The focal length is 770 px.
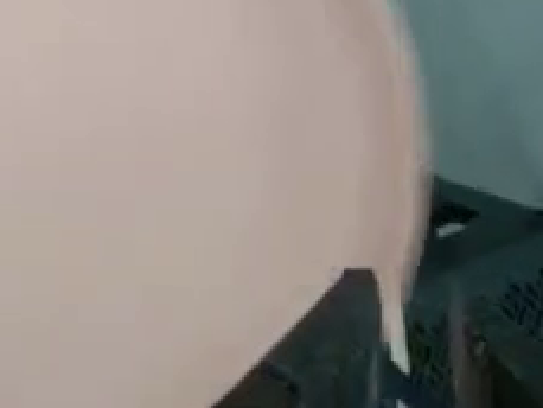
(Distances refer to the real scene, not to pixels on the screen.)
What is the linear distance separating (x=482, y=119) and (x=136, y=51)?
107.5 centimetres

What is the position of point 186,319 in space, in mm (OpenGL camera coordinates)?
(-22, -30, -206)

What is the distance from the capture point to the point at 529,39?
1.19 metres

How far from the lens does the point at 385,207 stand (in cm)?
22.0

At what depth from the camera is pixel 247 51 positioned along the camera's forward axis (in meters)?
0.20

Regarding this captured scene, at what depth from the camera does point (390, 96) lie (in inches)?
8.37

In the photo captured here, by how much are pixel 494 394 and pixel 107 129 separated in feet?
0.44

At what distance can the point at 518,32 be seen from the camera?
3.874ft

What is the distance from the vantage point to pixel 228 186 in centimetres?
20.2

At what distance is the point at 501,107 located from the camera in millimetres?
1198

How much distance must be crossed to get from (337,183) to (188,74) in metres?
0.05

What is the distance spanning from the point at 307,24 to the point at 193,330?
0.09 metres

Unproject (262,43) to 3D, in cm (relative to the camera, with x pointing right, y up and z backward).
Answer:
(-0.2, 4.1, -19.5)

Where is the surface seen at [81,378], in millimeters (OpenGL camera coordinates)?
(-48, -44, -203)

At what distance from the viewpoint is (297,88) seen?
201 mm

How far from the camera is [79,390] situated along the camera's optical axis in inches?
8.00

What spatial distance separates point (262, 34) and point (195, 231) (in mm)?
53
